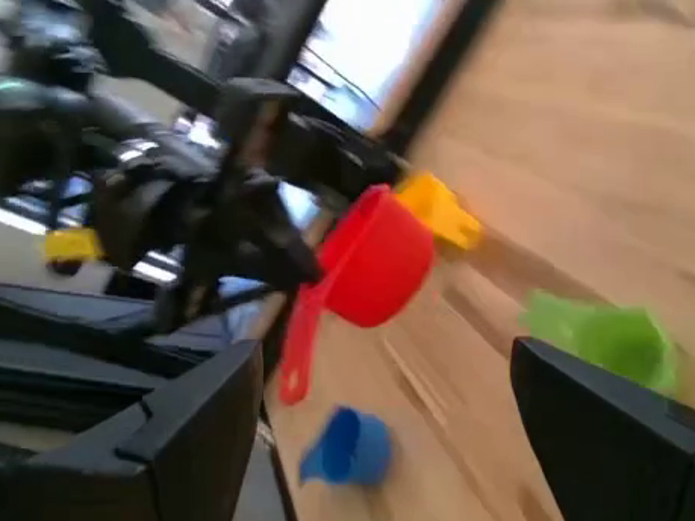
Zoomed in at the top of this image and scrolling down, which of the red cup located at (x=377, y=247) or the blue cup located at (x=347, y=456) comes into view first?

The red cup

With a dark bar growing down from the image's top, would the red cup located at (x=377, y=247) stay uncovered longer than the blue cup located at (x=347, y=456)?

No

